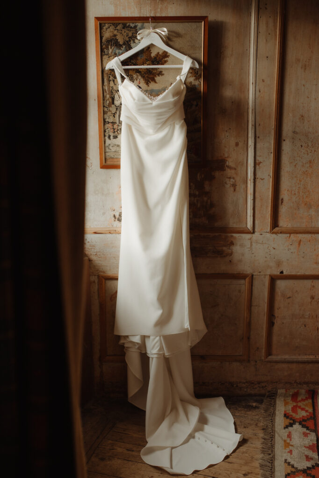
1. Could you check if the wooden clothes hanger at (156, 41) is closer to the camera than 3 m? (Y/N)
Y
2. How far is the white ribbon bow on hanger at (148, 31) from where the picture was taken? Report lengths in m. Use a full sentence.
Measured from the camera, the white ribbon bow on hanger at (148, 31) is 2.00 m away.
3. What's the distance to the spot at (217, 385) from the camera position? Report lengths in m. Use a full sentence.
Relative to the camera, the spot at (217, 385) sits at a depth of 2.31 m.
4. Depth reading at the spot at (38, 277)? Report lengths in m. Use a full sentence.
In this image, the depth of the spot at (38, 277) is roughly 0.74 m.
5. Does the spot at (195, 242) sit beyond the 3 m mark from the camera? (Y/N)
N
6. How much distance separates the camera from the spot at (242, 4)? Report lengths in m. Use a full sentence.
The distance between the camera and the spot at (242, 4) comes out to 2.05 m.
7. Based on this photo, what's the distance between the wooden clothes hanger at (156, 41) and the white ribbon bow on hanger at (148, 31)? Report lengths in m. Use a full sentence.
Going straight from the wooden clothes hanger at (156, 41) to the white ribbon bow on hanger at (148, 31) covers 0.06 m.
